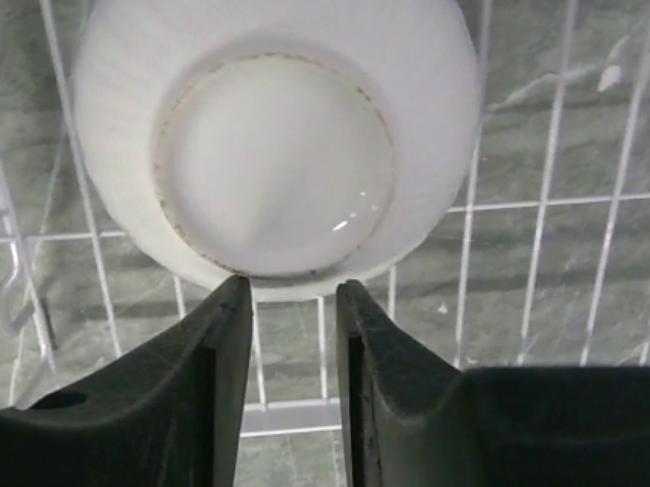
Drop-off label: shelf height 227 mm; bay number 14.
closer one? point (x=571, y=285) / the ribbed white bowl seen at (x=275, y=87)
The ribbed white bowl seen at (x=275, y=87).

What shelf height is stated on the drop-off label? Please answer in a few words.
227 mm

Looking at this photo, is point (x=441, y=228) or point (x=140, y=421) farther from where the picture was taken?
Point (x=441, y=228).

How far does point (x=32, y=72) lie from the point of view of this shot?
Roughly 8.8 inches.

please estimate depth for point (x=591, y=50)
Roughly 9.1 inches.

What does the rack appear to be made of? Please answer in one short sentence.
It appears to be made of white-coated metal wire.

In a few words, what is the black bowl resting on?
The bowl is white; it rests on a wire rack.

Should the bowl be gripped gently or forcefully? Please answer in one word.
Gently

